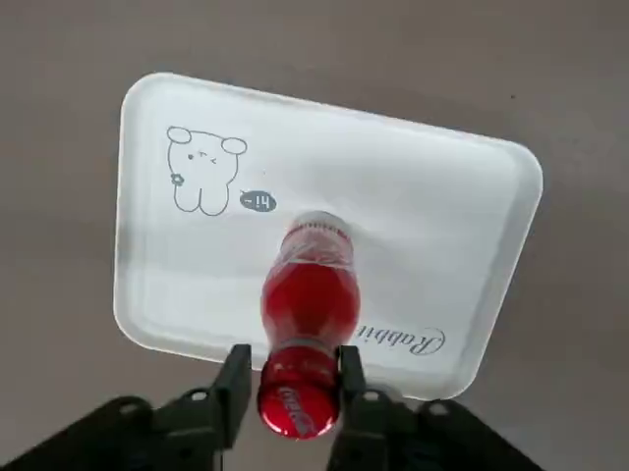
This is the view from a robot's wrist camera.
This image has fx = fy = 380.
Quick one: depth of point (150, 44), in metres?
I'd say 0.266 m.
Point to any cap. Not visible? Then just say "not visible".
(297, 402)
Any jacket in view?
no
